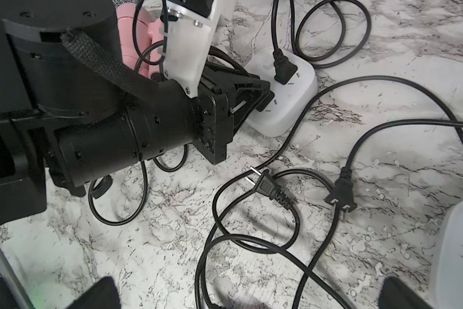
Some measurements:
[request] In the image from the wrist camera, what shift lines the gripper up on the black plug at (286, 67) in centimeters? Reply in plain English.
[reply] Lining the jaws up with the black plug at (286, 67) requires a translation of 3.9 centimeters to the right and 1.8 centimeters up.
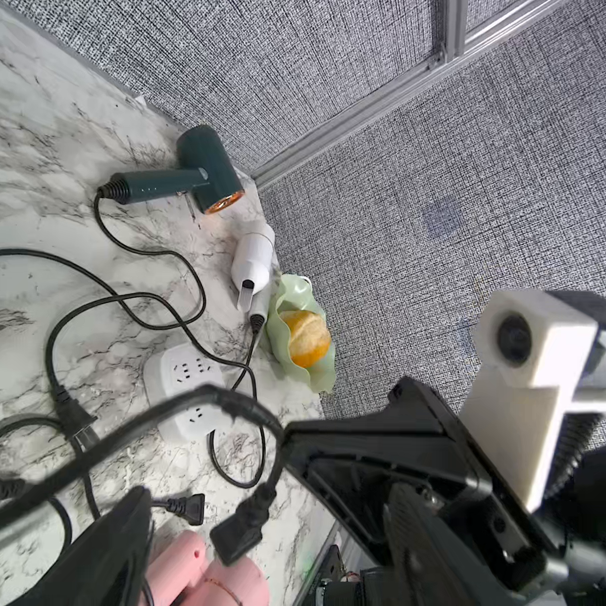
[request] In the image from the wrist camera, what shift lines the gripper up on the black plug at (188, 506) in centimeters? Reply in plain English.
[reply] Lining the jaws up with the black plug at (188, 506) requires a translation of 7.6 centimeters to the left and 22.8 centimeters down.
